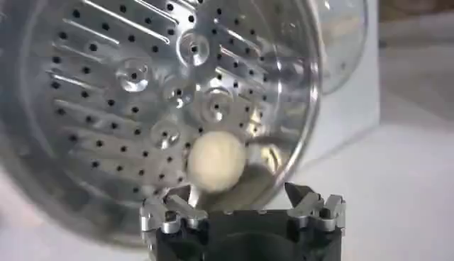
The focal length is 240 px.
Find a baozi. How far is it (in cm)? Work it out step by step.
Position in the image: (217, 161)
Edges: (216, 131), (216, 192)
Size in the image = 192 - 131 = 61 px
Actual size ≈ 7.3 cm
Depth = focal length × actual size / size in the image = 240 × 7.3 / 61 = 28.7 cm
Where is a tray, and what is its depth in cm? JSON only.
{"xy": [127, 106], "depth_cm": 24.8}
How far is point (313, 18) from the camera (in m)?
0.240
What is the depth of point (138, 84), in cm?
24.7
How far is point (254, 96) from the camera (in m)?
0.310
